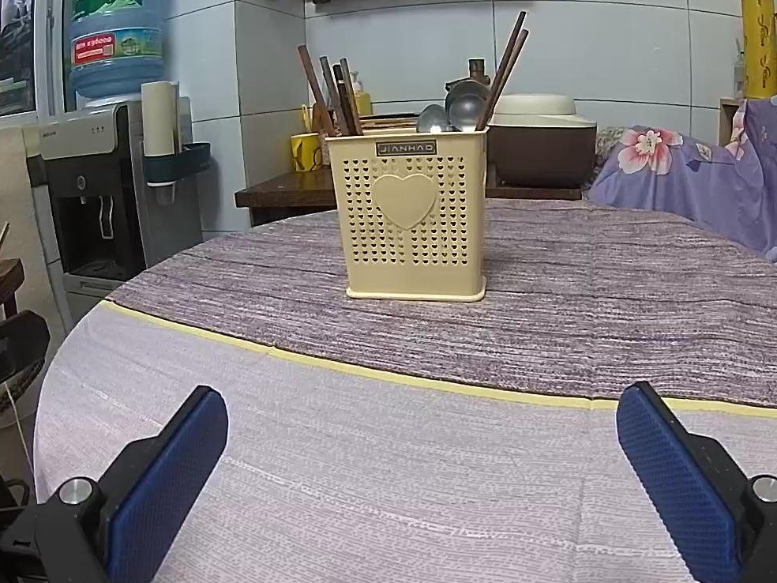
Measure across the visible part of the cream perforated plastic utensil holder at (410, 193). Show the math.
Real size ≈ 13.2 cm
Edges: (339, 216), (483, 216)
Size in pixels = 483 - 339 = 144 px
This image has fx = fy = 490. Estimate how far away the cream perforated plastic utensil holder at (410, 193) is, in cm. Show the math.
Distance from the camera = focal length · real size / size in pixels = 490 · 13.2 / 144 = 44.9 cm
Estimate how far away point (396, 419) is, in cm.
28.4
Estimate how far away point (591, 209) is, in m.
0.730
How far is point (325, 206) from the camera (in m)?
1.102
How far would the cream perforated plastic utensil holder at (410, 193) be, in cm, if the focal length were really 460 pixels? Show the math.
Distance from the camera = focal length · real size / size in pixels = 460 · 13.2 / 144 = 42.2 cm
